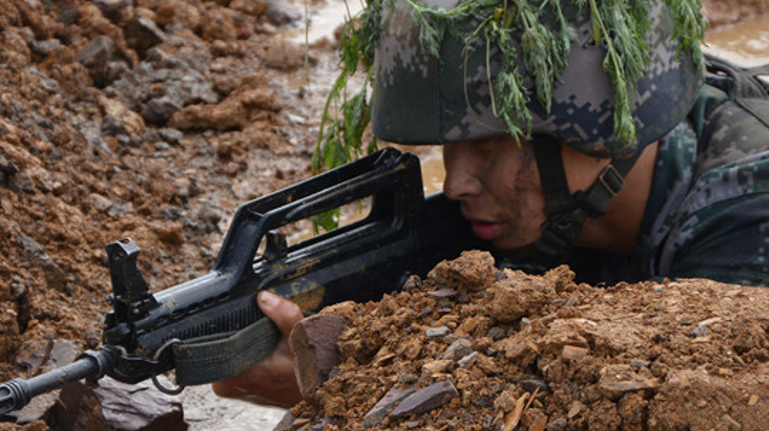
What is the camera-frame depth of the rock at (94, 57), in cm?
584.8
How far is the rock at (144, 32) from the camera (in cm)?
623.4
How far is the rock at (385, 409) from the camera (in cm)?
262.3
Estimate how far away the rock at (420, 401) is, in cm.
256.1
